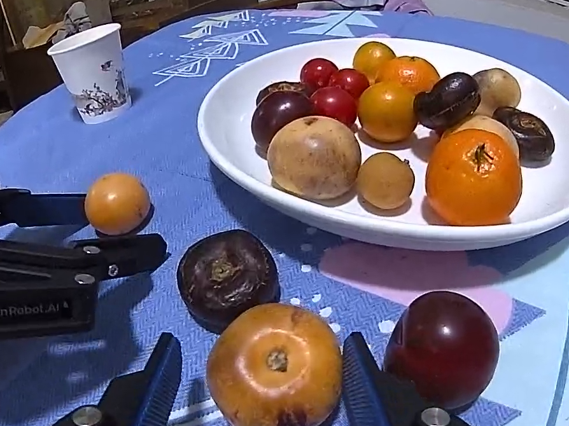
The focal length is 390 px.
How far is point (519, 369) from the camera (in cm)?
12.6
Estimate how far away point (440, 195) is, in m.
0.157
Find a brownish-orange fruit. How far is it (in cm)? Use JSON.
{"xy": [274, 372], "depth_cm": 11.0}
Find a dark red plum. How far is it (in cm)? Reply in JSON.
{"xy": [443, 350], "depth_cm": 10.8}
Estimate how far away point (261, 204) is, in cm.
21.7
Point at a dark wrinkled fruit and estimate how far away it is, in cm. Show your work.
Pixel: (228, 277)
Opposite edges: (182, 301), (269, 252)
Span in pixels = sqrt((269 - 182)^2 + (301 - 252)^2) = 100 px
Real span: about 4.1 cm
Distance = focal length * real span / span in pixels = 390 * 4.1 / 100 = 16.0 cm
